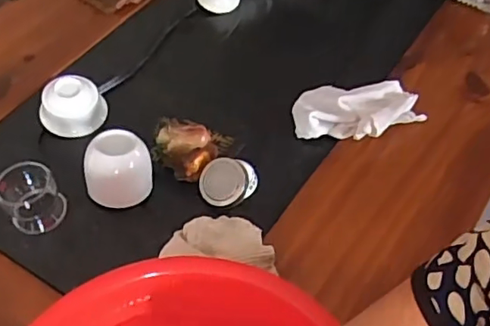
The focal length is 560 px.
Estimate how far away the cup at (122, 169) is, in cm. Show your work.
Edge pixels: (117, 129), (117, 209)
Actual size ≈ 9.3 cm
Size in the image = 209 − 129 = 80 px
Depth = focal length × actual size ÷ size in the image = 560 × 9.3 ÷ 80 = 65.1 cm
